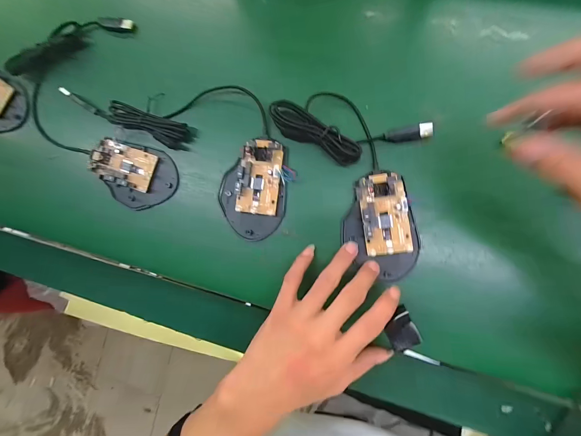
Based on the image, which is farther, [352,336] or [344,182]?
[344,182]

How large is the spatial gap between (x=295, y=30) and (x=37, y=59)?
1.754 feet

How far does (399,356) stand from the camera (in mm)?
280

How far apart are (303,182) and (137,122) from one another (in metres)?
0.195

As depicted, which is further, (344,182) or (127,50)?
(127,50)

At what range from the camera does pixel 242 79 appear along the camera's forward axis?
658 mm

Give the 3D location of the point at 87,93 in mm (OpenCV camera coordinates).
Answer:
(-276, -169, 380)

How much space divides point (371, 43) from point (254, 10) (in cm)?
29.5

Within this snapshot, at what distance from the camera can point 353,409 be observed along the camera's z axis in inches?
15.03

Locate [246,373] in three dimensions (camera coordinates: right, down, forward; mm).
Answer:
(-38, 136, 245)

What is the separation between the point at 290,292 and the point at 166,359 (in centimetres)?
110.7

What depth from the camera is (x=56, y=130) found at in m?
0.358

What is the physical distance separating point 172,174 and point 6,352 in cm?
154.3

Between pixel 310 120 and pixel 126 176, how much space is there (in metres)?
0.213

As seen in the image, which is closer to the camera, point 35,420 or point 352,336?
point 352,336

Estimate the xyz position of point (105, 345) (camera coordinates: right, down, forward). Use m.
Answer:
(-0.760, 0.523, 1.150)

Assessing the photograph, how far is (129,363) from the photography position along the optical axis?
1145 millimetres

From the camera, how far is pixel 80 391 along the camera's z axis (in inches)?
45.84

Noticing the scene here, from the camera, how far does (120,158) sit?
32.0 centimetres

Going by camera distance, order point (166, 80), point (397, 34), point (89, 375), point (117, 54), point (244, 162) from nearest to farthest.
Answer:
point (244, 162)
point (117, 54)
point (166, 80)
point (397, 34)
point (89, 375)

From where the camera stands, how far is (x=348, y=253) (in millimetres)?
276

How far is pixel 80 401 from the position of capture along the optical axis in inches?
46.15

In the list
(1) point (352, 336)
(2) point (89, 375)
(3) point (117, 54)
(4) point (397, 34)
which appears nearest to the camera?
(1) point (352, 336)
